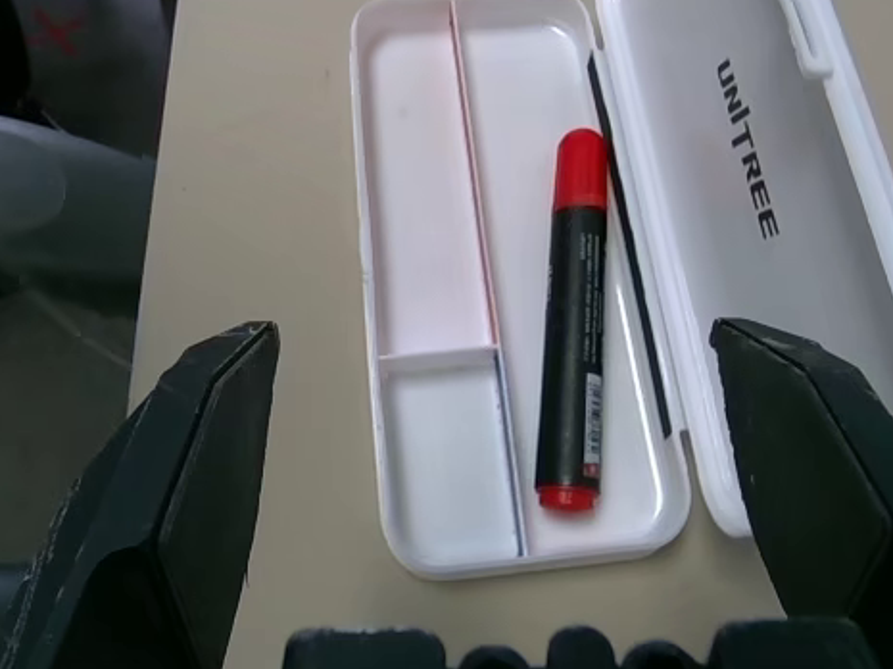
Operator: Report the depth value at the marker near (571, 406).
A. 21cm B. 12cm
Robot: A.
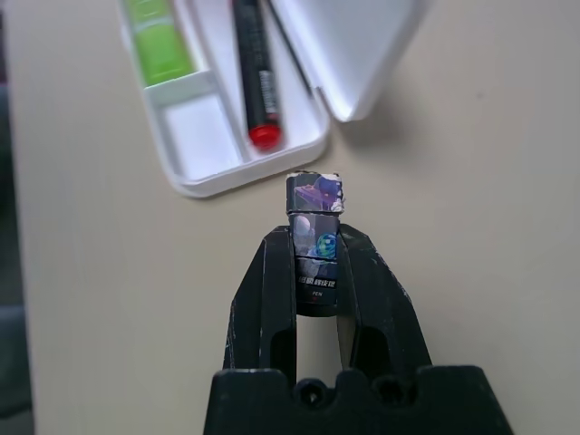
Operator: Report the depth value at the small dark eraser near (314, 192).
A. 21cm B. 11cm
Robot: B.
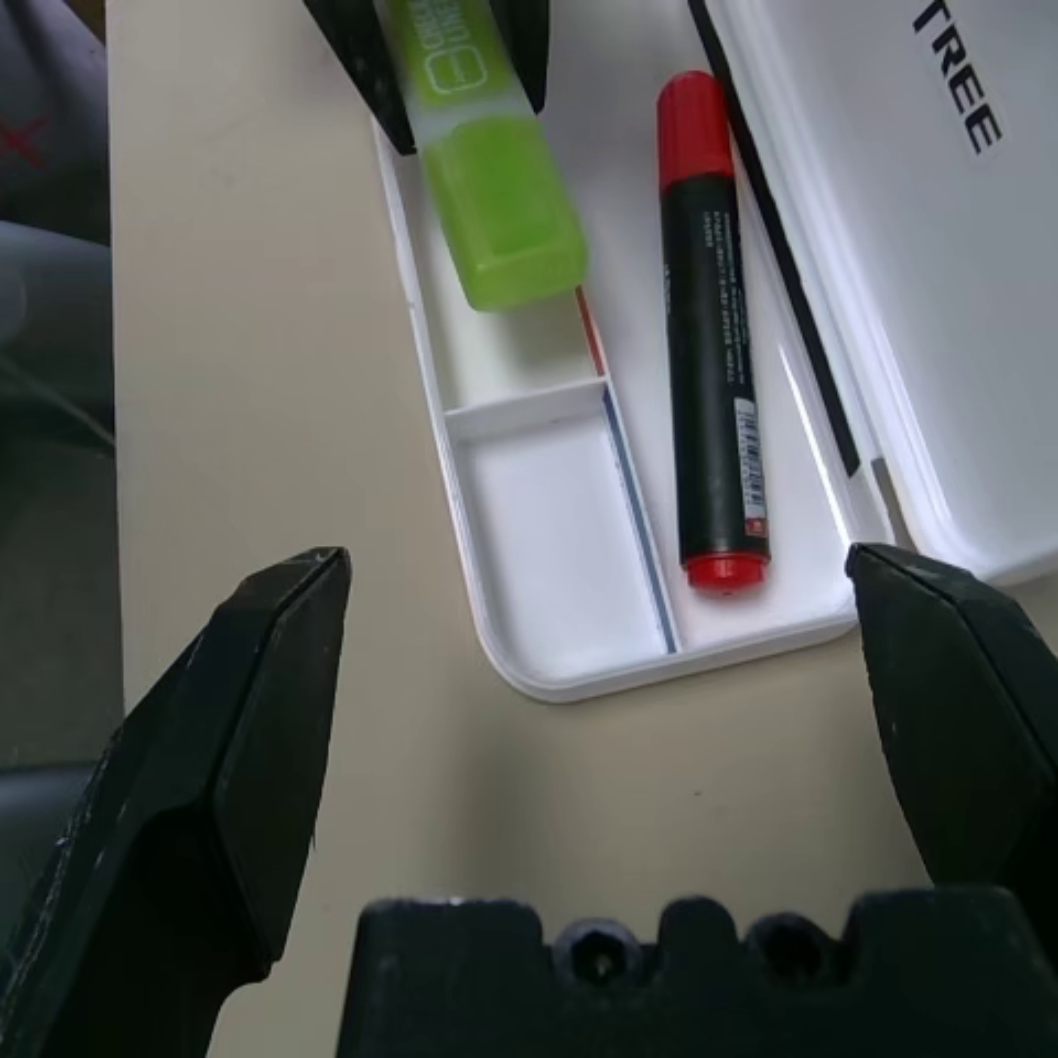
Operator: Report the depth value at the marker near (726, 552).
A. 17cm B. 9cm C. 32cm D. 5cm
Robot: A.
